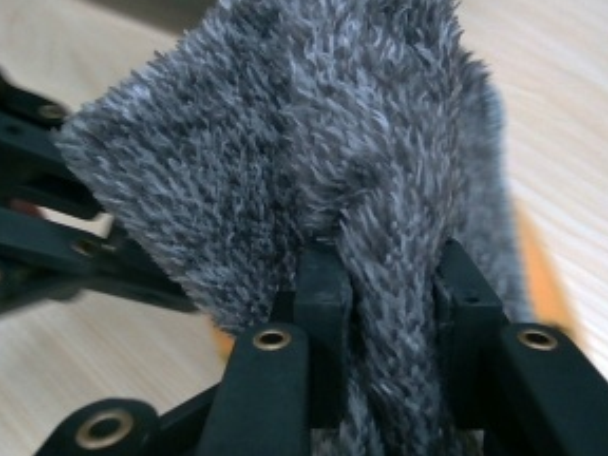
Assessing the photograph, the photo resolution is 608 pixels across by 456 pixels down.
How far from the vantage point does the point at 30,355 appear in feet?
0.730

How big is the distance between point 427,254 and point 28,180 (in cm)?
12.2

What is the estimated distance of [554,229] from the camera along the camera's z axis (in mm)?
255

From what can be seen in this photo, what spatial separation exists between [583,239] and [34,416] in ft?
0.960

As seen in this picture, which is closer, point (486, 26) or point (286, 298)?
point (286, 298)

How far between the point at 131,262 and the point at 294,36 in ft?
0.226

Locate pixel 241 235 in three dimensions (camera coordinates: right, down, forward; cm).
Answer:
(-1.2, 0.2, 9.4)

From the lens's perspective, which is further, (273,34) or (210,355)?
(210,355)

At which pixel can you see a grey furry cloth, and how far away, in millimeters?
(315, 142), 87 millimeters

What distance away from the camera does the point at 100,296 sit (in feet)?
0.778

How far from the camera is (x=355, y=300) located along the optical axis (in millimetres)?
81

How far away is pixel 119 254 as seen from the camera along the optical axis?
0.122m

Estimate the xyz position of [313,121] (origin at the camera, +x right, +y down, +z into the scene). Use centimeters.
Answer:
(0.2, -2.0, 8.8)

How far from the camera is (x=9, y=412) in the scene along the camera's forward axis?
8.29 inches

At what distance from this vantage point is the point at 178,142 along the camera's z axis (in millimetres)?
93

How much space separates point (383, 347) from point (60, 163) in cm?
11.0

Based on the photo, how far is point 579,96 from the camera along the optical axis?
0.306 metres

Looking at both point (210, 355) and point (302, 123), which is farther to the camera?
point (210, 355)
